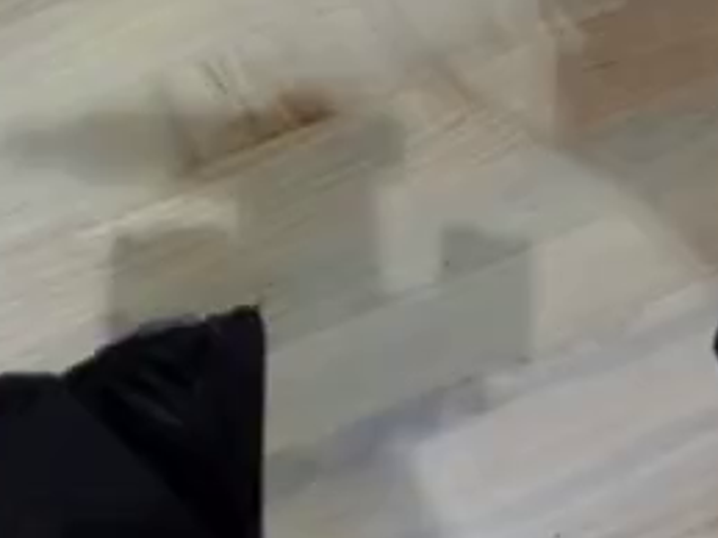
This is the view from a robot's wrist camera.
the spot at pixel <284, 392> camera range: 47 cm
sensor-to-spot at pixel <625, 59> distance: 49 cm
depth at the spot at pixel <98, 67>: 45 cm
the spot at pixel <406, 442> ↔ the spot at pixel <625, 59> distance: 21 cm
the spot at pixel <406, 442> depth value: 48 cm
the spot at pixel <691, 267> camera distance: 50 cm
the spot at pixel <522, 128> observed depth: 48 cm
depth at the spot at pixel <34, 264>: 45 cm
